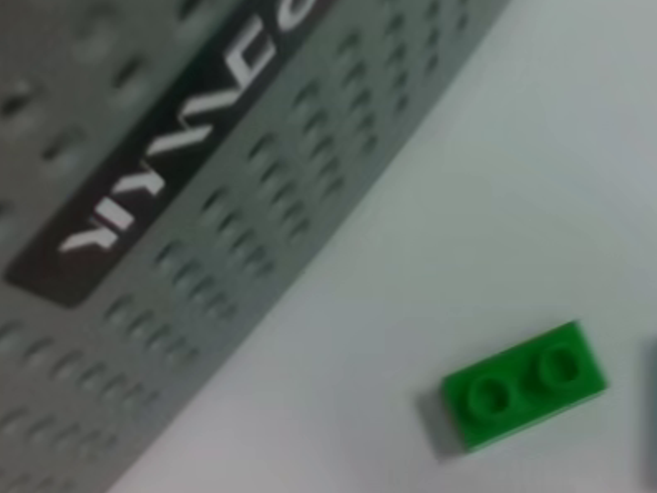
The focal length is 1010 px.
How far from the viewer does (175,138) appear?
0.125 metres

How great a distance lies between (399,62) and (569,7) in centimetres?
7.6

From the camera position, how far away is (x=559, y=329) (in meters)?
0.208

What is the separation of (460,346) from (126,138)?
4.69 inches

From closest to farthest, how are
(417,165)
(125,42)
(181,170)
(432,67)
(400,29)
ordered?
(125,42), (181,170), (400,29), (432,67), (417,165)

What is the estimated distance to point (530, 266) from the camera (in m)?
0.220

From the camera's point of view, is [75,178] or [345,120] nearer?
[75,178]

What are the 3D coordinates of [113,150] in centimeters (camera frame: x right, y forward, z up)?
(-2.4, 11.5, 1.1)

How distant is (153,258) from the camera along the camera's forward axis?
0.143m

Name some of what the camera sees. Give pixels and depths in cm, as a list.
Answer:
- bin wall [4, 22]: 8.8 cm
- green block [521, 385]: 20.7 cm

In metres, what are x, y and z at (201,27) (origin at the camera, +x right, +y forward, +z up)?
(-0.014, 0.113, 0.025)

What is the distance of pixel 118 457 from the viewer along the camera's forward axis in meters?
0.194

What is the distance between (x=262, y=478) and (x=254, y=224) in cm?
7.2

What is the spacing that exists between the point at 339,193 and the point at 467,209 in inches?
1.68

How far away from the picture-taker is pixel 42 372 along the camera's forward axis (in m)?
0.139

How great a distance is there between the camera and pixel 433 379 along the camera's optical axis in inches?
8.55

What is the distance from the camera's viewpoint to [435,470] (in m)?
0.213

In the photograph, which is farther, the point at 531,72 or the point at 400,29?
the point at 531,72
